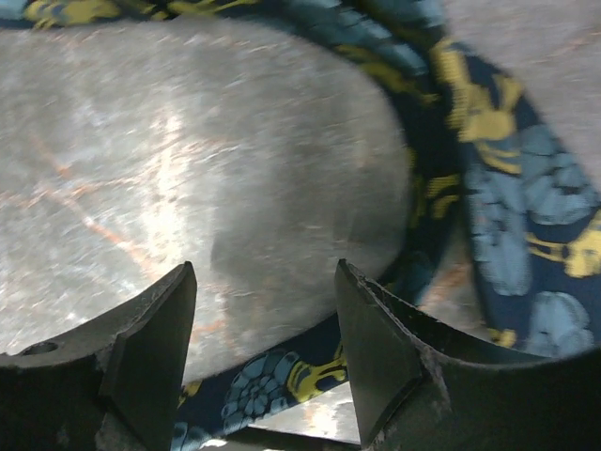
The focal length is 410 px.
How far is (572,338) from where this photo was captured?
5.90 inches

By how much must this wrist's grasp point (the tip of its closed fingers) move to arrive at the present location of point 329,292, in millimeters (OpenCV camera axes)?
(25, 10, 18)

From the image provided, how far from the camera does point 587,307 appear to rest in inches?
5.99

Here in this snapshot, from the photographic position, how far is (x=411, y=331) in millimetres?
89

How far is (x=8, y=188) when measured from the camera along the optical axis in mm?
161

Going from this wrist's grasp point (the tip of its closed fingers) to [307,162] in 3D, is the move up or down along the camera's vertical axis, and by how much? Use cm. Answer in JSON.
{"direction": "up", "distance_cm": 4.1}

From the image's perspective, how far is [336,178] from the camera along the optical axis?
157 millimetres

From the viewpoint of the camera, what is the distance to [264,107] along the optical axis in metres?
0.15

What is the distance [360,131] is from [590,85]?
0.08 m

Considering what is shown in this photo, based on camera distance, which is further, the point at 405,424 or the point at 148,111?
the point at 148,111

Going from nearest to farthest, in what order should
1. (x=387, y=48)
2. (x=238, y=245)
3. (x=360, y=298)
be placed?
(x=360, y=298) → (x=387, y=48) → (x=238, y=245)

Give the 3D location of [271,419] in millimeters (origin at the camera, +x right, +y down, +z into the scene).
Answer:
(-13, 86, 179)

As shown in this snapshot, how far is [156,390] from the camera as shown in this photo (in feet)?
0.32

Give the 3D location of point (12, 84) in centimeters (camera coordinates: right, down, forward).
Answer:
(-11.5, -5.6, 15.2)

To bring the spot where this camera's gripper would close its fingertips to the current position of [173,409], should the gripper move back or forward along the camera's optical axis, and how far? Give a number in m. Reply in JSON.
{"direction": "back", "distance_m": 0.036}

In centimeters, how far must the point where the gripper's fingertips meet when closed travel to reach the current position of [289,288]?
2.2

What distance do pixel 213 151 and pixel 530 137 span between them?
4.46 inches

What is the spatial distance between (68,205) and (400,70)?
0.14m

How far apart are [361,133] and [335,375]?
0.313 feet

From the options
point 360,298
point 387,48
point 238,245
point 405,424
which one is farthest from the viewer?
point 238,245

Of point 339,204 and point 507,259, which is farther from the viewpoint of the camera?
point 339,204

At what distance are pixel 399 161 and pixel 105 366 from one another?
123mm

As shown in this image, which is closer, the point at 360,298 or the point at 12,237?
the point at 360,298

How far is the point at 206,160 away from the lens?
0.16m

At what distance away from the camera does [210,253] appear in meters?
0.17

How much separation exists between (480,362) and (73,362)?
0.212ft

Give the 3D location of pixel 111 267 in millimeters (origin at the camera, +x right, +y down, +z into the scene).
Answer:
(-81, 18, 167)
